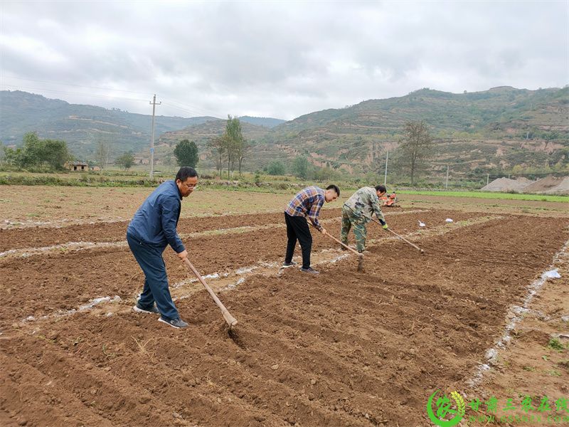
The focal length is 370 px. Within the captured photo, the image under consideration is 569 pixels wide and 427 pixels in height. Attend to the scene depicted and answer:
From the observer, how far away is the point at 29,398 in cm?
288

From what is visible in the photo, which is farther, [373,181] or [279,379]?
[373,181]

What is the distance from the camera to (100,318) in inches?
173

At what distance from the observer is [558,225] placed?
16547 mm

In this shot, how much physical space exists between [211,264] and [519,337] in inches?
204

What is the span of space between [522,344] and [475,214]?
17462 millimetres

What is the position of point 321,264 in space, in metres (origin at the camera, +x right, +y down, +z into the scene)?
(0.80, 1.08, 7.83)

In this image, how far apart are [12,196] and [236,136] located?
134ft

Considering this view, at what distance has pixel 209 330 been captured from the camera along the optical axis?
4.19 meters

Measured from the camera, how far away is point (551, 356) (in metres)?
4.18

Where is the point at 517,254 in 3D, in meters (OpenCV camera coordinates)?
(5.97, 1.05, 9.42)

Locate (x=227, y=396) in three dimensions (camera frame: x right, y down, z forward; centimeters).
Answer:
(-47, 151, 304)

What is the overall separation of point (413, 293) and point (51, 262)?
6.42m

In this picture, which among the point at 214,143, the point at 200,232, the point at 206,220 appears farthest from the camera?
the point at 214,143

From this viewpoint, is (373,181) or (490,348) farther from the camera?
(373,181)

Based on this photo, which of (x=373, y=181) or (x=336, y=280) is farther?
(x=373, y=181)

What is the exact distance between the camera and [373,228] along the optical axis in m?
13.3

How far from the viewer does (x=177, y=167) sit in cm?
7212

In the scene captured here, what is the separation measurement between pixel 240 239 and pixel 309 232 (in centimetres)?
354

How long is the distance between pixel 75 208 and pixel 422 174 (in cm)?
6840

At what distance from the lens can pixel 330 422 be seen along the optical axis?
2.81 m

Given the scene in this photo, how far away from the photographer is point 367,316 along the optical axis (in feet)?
16.1

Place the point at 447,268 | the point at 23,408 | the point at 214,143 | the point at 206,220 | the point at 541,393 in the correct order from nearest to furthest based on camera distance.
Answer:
1. the point at 23,408
2. the point at 541,393
3. the point at 447,268
4. the point at 206,220
5. the point at 214,143
